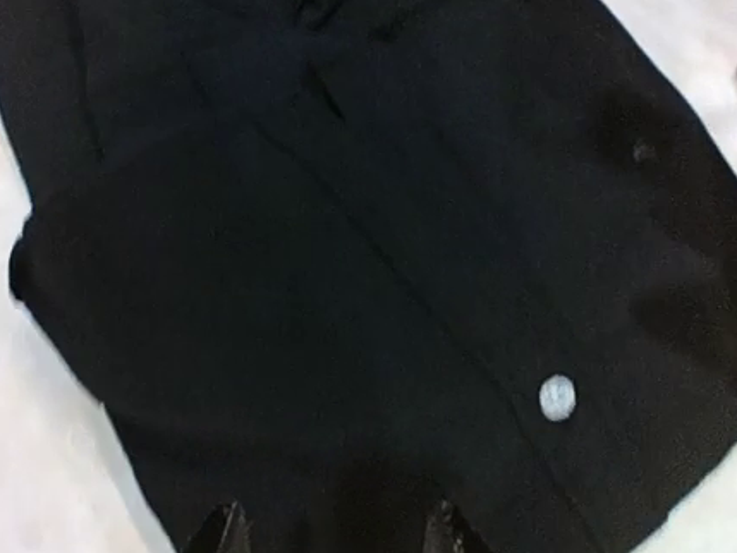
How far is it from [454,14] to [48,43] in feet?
0.615

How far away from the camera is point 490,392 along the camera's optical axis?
0.183m

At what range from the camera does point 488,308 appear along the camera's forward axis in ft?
0.621

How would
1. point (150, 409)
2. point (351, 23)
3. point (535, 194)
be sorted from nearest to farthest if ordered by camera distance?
point (150, 409) → point (535, 194) → point (351, 23)

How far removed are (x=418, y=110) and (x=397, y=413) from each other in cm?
10.6

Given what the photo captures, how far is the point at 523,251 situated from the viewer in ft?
0.641

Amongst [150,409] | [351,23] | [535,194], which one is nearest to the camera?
[150,409]

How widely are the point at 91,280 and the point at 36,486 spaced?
87 millimetres

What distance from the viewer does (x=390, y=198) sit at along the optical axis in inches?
7.77

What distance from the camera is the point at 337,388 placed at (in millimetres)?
182

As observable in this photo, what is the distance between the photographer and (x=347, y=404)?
0.181 m

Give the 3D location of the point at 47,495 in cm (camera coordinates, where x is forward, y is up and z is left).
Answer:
(18.7, -8.5, 11.9)

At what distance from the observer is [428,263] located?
192mm

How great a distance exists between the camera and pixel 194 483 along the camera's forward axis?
7.07 inches

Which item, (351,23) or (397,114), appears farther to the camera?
(351,23)

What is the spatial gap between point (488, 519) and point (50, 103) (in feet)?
0.791

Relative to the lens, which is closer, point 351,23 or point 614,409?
point 614,409

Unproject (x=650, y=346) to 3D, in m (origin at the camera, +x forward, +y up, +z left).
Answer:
(0.195, -0.026, -0.102)

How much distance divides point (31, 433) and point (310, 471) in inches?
4.34

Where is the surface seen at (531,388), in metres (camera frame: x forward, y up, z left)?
(0.184, -0.037, -0.053)

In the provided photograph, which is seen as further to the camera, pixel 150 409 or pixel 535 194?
pixel 535 194

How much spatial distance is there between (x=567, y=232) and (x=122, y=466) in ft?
0.592

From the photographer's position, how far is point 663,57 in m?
0.256
